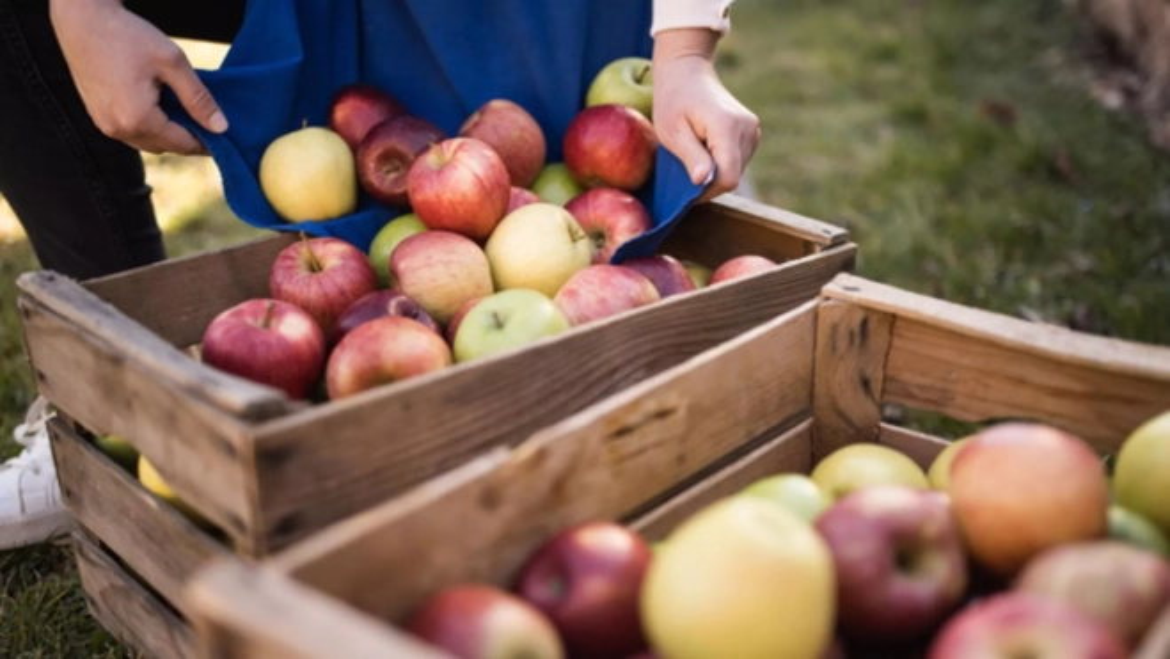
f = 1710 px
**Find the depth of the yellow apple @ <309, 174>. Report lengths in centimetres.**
Its depth is about 122.3 centimeters.

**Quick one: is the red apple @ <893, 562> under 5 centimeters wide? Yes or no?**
no

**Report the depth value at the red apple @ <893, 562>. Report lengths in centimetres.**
Somewhere near 87.5 centimeters.

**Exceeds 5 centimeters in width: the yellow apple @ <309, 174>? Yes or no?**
yes

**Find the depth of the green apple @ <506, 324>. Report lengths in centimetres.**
Somewhere near 103.9 centimeters.

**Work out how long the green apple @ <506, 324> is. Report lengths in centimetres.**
I'd put the green apple @ <506, 324> at 6.6 centimeters.

